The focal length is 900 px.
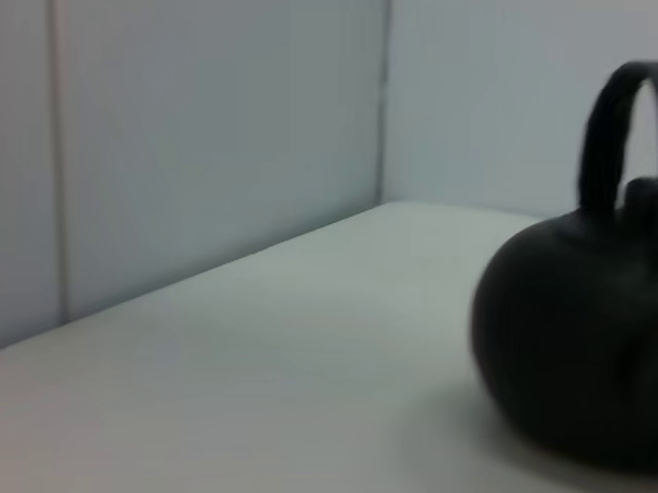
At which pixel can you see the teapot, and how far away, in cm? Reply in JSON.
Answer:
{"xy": [626, 349], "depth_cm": 32.9}

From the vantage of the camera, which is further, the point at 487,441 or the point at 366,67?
the point at 366,67

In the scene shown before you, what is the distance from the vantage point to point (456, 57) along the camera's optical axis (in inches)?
31.58

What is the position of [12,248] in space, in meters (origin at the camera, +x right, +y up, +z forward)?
(-0.172, -0.001, 0.485)

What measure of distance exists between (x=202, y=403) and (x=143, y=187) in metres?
0.192

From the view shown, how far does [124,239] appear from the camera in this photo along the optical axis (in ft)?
1.838

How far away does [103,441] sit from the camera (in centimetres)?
38.4

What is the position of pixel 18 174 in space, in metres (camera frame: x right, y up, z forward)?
(-0.167, 0.039, 0.481)

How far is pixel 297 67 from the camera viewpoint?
2.302 ft

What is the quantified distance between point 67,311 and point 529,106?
1.452ft

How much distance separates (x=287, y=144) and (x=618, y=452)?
0.413 meters

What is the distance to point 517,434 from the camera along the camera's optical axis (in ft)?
1.303

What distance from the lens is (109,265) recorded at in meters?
0.552

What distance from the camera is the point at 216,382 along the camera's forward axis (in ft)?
1.461

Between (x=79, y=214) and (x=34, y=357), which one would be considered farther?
(x=79, y=214)

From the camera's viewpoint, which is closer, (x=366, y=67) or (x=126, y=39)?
(x=126, y=39)

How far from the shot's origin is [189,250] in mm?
619

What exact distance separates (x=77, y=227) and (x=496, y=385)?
26.8 centimetres
